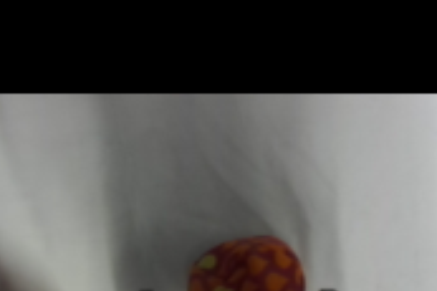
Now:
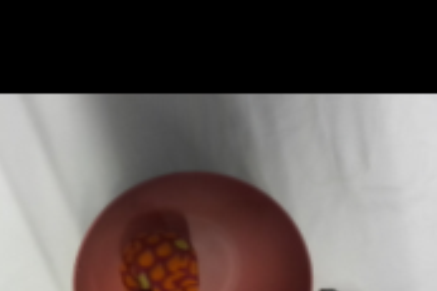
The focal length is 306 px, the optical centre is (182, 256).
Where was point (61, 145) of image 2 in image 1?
out of view
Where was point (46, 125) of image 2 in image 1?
out of view
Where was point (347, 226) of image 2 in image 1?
out of view
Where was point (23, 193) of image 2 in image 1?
out of view
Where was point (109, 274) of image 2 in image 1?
out of view
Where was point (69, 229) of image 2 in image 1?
out of view
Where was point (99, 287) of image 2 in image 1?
out of view
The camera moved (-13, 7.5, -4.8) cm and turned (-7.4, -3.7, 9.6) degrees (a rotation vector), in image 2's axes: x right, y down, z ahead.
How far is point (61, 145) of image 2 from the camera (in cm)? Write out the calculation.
In image 1: out of view, so can't triangulate
Depth ≈ 25.3 cm
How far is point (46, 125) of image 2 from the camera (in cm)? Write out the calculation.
In image 1: out of view, so can't triangulate
Depth ≈ 24.9 cm
